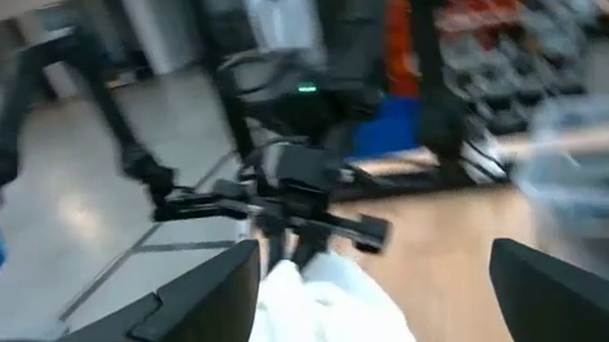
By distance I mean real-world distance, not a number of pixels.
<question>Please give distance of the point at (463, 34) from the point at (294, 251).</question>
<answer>Around 2.097 meters.</answer>
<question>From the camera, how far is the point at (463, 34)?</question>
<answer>Roughly 2.165 meters from the viewpoint.</answer>
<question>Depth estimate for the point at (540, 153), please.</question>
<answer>It's about 0.495 meters away.</answer>
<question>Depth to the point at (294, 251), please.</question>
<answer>Its depth is about 0.412 meters.</answer>
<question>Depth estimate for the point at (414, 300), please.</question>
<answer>Looks like 0.538 meters.</answer>
